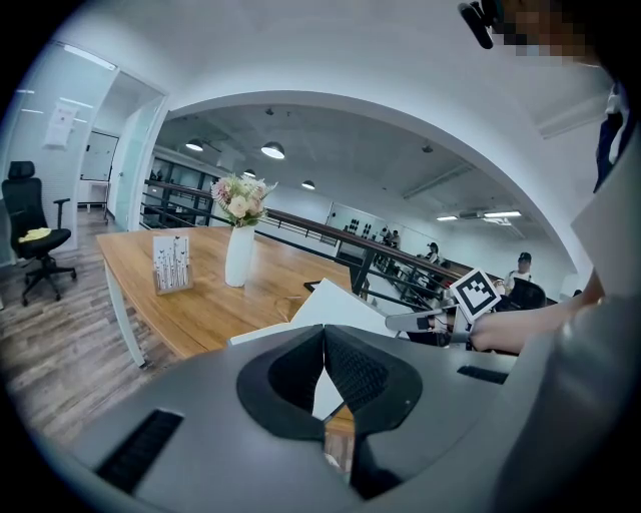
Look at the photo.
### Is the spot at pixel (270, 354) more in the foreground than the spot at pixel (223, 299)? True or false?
true

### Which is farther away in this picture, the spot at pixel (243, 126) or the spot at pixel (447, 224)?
the spot at pixel (447, 224)

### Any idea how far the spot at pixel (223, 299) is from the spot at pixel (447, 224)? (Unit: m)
7.10 m

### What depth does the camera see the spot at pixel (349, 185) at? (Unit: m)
5.14 m

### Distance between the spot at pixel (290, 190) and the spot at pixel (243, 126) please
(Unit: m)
2.83 m

